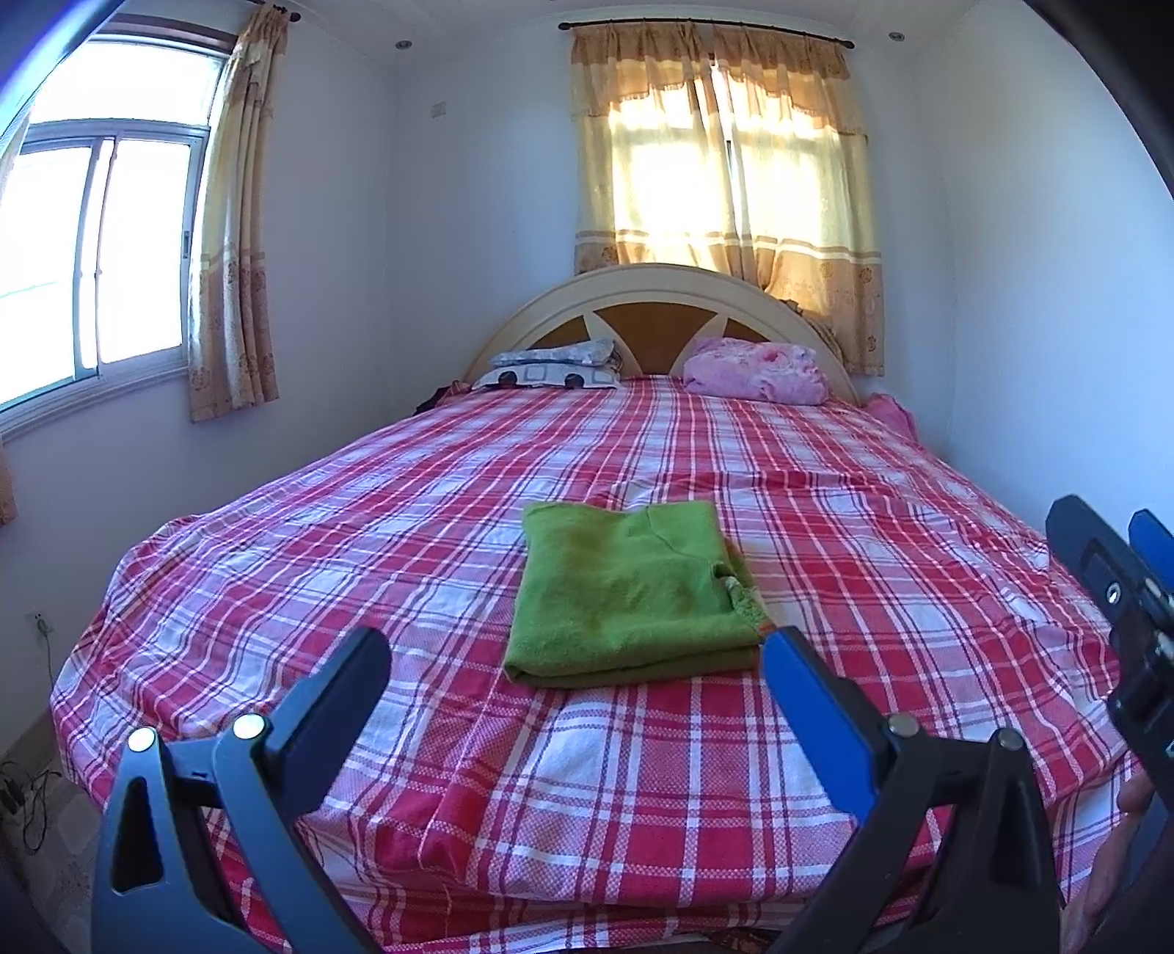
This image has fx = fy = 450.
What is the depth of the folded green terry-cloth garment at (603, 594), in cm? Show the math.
Physical size ≈ 20.0 cm
Opposite edges: (516, 596), (756, 593)
Size in pixels = √((756 − 516)² + (596 − 593)²) = 240 px
Distance = focal length × physical size / size in pixels = 450 × 20.0 / 240 = 37.5 cm
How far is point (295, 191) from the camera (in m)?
1.313
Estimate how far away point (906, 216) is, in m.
1.428
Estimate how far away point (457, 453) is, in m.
0.913
